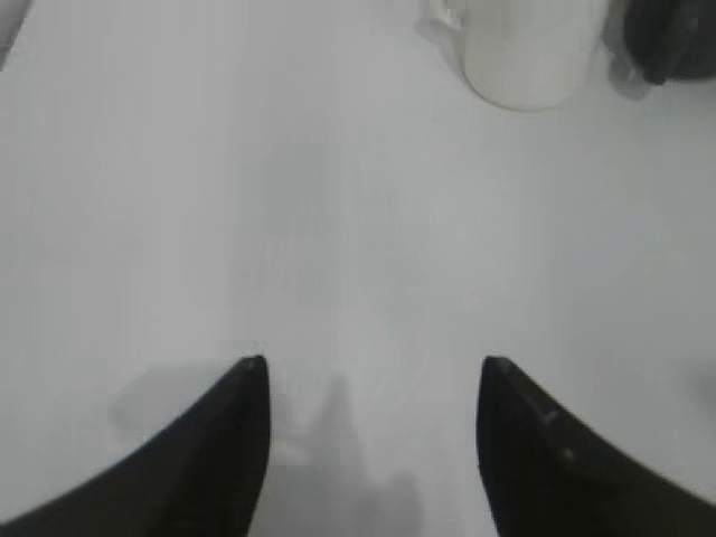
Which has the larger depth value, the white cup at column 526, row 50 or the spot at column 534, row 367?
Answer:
The white cup at column 526, row 50
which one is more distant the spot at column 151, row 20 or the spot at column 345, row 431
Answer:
The spot at column 151, row 20
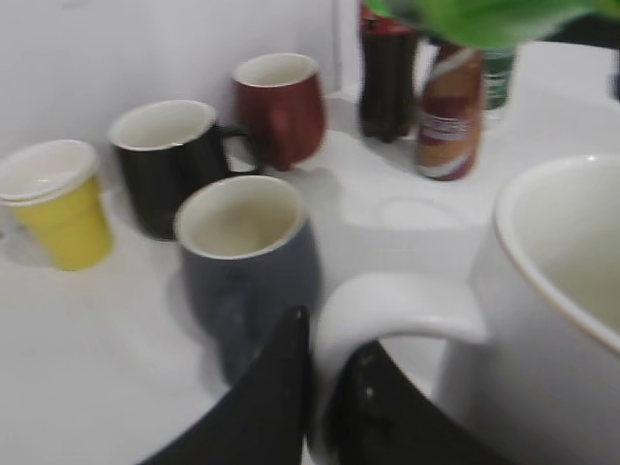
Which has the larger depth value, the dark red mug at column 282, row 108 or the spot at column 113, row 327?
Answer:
The dark red mug at column 282, row 108
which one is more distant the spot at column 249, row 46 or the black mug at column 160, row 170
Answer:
The spot at column 249, row 46
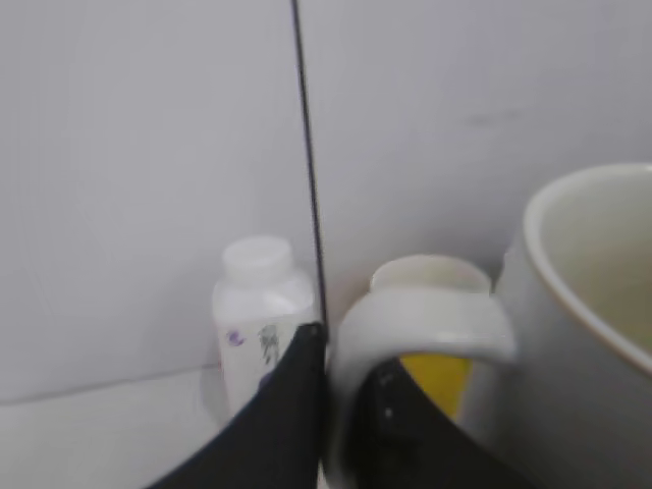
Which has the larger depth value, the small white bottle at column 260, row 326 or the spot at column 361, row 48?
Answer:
The spot at column 361, row 48
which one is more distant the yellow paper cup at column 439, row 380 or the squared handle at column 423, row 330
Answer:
The yellow paper cup
